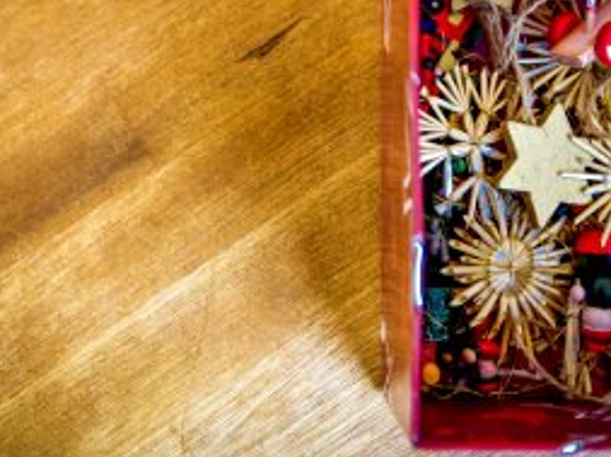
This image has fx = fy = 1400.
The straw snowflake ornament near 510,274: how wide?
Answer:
2.0 inches
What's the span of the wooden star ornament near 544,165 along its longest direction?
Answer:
1.5 inches
